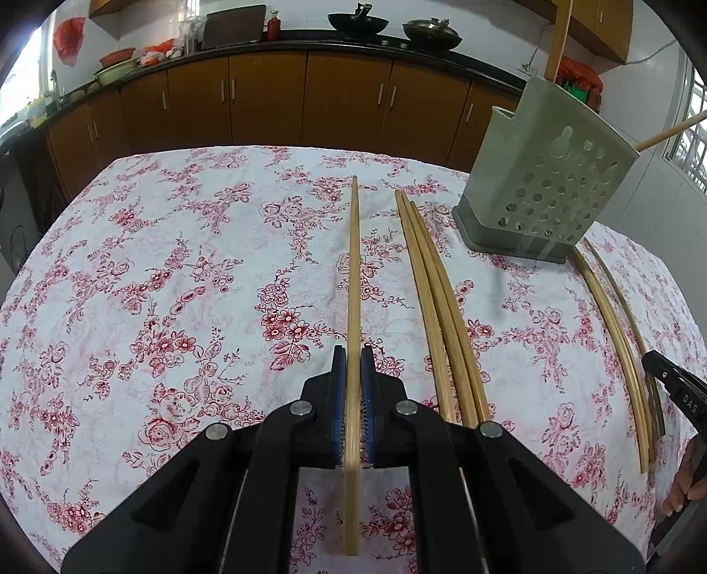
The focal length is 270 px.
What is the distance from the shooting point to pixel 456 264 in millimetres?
184

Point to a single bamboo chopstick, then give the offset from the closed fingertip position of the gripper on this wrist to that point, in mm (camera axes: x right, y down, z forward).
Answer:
(354,265), offset (1, -48, 32)

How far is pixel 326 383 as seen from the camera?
0.091m

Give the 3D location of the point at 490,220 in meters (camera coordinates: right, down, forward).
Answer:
(0.102, -0.049, 0.179)

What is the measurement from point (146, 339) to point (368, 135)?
130.9 centimetres

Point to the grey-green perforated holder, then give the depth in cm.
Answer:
(544, 186), 14.8 cm

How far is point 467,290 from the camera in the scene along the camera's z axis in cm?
16.9

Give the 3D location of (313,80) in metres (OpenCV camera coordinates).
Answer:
(-0.172, -0.920, 0.949)

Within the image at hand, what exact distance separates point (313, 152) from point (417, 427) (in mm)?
283

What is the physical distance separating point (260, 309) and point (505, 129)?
0.190 m

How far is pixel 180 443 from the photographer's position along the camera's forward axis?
0.294ft

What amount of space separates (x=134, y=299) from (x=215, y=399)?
0.088m

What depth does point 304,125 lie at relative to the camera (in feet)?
3.694

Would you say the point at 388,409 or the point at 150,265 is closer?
the point at 388,409

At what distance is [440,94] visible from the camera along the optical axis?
0.976m

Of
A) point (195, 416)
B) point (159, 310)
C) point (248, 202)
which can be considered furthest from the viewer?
point (248, 202)

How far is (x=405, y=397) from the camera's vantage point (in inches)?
3.38

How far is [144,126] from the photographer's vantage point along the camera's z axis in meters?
0.994

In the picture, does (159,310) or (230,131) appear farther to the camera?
(230,131)
